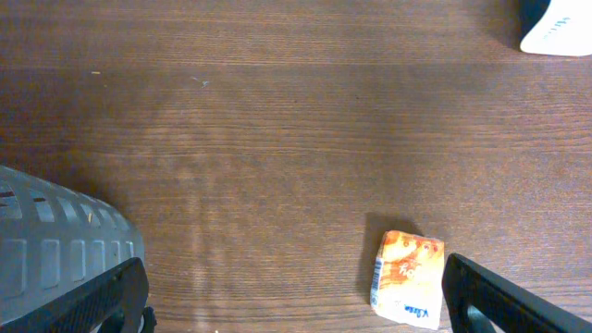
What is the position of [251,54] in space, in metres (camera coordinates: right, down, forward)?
(-0.053, -0.131, 0.346)

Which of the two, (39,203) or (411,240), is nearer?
(39,203)

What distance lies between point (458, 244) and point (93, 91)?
0.426m

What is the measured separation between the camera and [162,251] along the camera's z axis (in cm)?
29.8

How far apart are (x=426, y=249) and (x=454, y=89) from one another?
0.183 m

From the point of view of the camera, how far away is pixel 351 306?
0.285 metres

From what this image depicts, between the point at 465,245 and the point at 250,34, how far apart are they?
327 millimetres

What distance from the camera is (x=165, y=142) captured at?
324 mm

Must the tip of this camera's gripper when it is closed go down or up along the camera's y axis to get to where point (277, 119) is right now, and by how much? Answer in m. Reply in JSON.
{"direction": "up", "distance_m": 0.086}

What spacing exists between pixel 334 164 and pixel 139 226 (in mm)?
210

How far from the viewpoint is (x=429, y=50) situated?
0.344 meters

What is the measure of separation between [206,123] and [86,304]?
0.273 meters

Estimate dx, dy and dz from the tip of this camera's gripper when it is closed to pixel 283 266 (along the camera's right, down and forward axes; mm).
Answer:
(-13, 63, 199)

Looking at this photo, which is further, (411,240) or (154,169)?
(154,169)

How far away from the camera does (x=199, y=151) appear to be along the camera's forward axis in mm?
321

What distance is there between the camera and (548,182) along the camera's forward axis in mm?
308

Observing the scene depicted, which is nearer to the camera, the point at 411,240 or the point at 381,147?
the point at 411,240

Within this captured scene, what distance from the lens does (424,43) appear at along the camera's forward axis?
34.5cm

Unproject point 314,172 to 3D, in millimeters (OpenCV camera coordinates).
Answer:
(17, 5, 314)

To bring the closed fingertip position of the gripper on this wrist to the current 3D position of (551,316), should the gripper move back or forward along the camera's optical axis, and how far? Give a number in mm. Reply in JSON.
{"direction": "back", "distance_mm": 35}

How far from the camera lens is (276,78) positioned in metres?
0.339

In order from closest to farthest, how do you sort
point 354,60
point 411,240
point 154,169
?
point 411,240
point 154,169
point 354,60

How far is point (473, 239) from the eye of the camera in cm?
29.7

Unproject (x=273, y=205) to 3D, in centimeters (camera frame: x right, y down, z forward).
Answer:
(-2.4, 3.9, 30.7)

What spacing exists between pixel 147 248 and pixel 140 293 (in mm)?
232

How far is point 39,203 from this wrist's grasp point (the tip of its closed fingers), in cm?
15.8

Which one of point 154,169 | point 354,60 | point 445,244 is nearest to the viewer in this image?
point 445,244
